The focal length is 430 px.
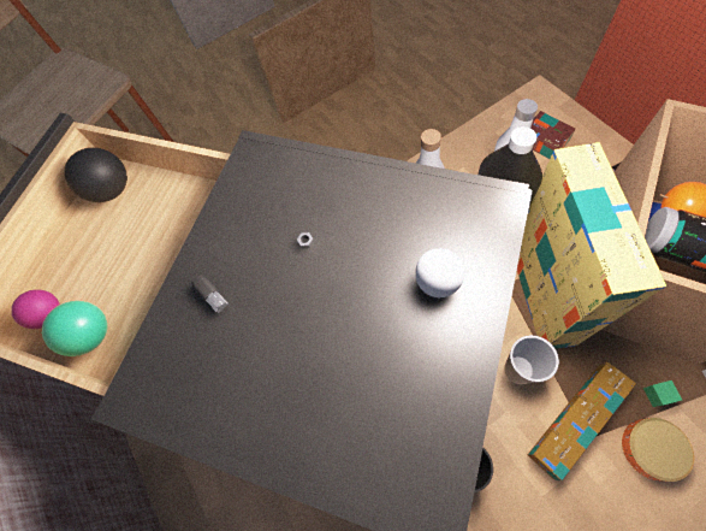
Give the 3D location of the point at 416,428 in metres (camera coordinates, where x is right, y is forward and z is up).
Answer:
(0.048, 0.323, -0.122)

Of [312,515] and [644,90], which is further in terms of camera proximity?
[644,90]

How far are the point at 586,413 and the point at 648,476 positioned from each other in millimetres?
114

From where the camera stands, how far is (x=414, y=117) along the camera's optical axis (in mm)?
1947

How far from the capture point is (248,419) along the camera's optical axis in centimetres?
34.0

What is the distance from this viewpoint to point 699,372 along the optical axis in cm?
68.7

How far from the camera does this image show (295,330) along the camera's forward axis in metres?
0.365

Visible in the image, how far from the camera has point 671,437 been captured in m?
0.625

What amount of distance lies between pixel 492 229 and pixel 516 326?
42.8 centimetres

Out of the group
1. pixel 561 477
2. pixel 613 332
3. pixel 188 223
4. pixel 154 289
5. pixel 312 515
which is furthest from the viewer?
pixel 613 332

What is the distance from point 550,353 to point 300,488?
1.554ft

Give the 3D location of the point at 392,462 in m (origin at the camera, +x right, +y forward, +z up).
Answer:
(0.029, 0.316, -0.145)

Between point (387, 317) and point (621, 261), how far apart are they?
0.308 metres

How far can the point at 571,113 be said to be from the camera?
0.922 m

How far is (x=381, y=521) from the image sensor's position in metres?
0.301

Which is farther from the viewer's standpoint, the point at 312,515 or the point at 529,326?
the point at 529,326

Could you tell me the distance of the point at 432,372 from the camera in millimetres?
338

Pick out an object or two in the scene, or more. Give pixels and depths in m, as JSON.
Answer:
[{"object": "ball", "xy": [75, 328], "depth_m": 0.421}, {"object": "plug", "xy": [208, 293], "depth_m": 0.375}, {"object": "box", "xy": [550, 134], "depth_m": 0.861}, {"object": "can", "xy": [658, 449], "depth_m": 0.621}]
